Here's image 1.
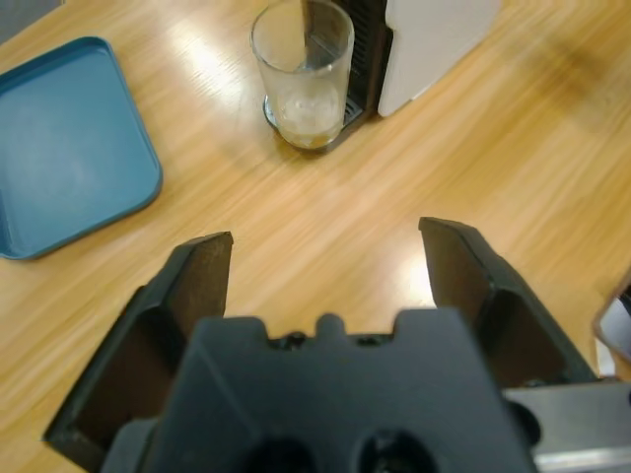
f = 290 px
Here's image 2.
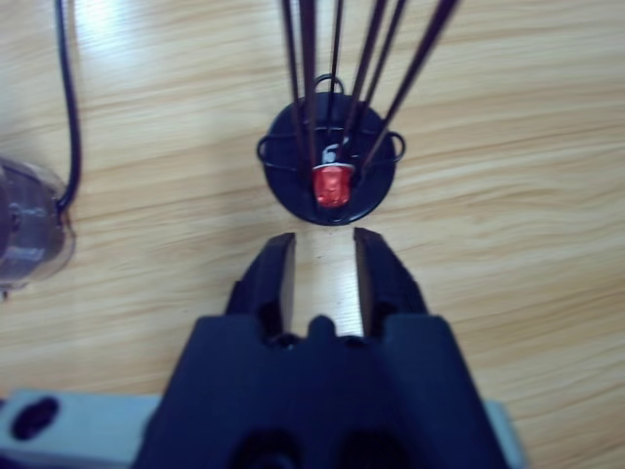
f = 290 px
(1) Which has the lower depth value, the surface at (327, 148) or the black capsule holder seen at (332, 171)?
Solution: the black capsule holder seen at (332, 171)
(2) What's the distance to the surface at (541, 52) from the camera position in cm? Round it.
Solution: roughly 26 centimeters
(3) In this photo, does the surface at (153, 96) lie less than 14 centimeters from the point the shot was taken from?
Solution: nope
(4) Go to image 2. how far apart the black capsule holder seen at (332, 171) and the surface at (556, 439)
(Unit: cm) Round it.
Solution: roughly 30 centimeters
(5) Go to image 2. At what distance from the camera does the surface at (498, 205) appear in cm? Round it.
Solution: roughly 25 centimeters
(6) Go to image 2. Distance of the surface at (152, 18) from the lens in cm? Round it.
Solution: roughly 24 centimeters
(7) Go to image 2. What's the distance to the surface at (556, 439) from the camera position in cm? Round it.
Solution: roughly 25 centimeters
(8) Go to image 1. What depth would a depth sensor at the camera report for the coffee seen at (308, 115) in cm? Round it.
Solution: roughly 24 centimeters
